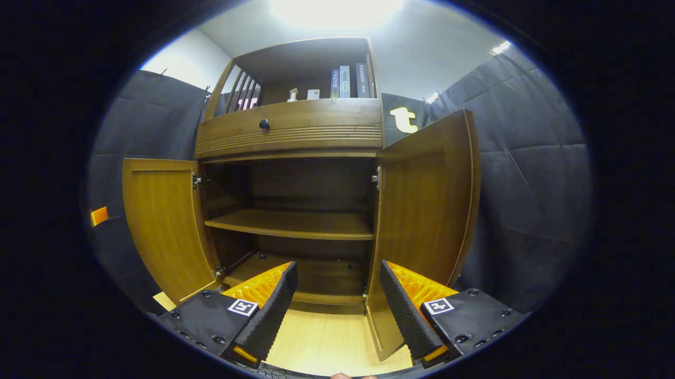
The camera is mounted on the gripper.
Prompt: The dark knob near (263, 124) — depth in cm? No need to be exact.
Response: 35 centimetres

Prompt: Which is at a greater distance from the camera, the bare shelf near (295, 223) or the surface at (445, 266)?
Response: the bare shelf near (295, 223)

Prompt: What is the distance between the surface at (318, 126) and the bare shelf near (295, 223), measured point to point in cm? No need to be exact.
Response: 33 centimetres

